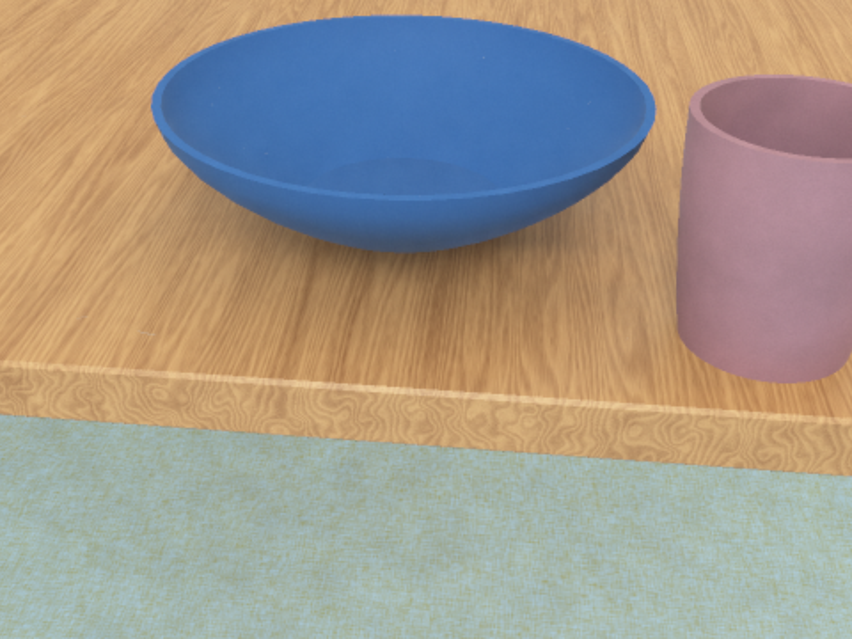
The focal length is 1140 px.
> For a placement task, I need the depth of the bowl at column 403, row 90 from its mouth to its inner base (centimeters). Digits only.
6
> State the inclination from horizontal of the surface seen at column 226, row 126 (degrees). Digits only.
41
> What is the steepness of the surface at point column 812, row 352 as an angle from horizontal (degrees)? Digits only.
82
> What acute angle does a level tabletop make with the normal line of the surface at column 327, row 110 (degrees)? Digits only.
54
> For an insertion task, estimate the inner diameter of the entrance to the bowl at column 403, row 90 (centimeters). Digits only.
24
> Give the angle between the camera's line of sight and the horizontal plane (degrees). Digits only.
32
